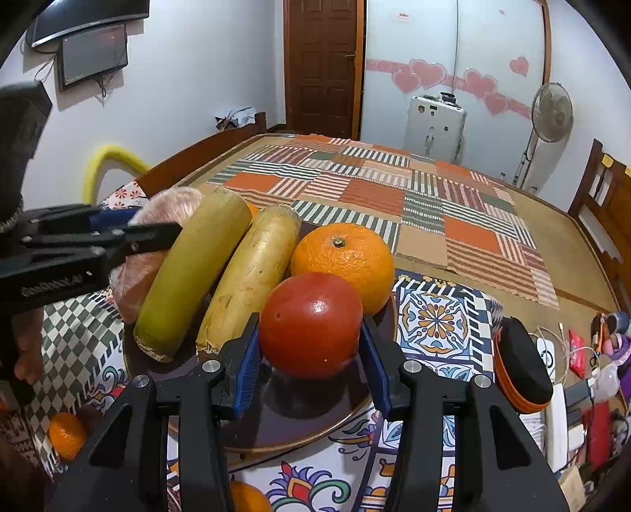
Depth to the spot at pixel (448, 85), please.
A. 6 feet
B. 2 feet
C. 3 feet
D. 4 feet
D

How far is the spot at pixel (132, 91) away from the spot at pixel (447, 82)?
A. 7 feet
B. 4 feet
A

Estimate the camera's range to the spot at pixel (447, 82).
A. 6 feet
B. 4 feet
B

